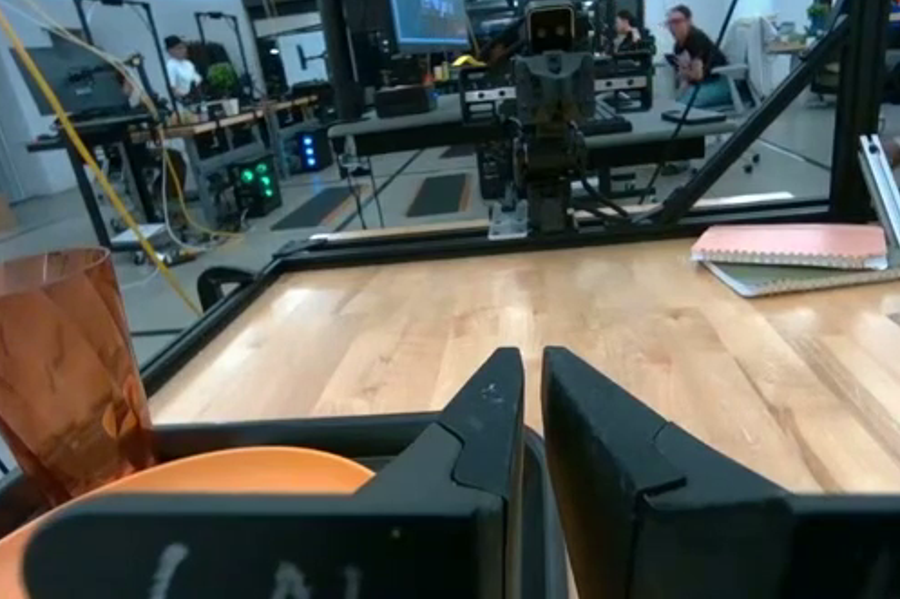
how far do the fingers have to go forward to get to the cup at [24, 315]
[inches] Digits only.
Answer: 7
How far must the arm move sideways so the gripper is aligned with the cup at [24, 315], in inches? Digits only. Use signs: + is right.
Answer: -10
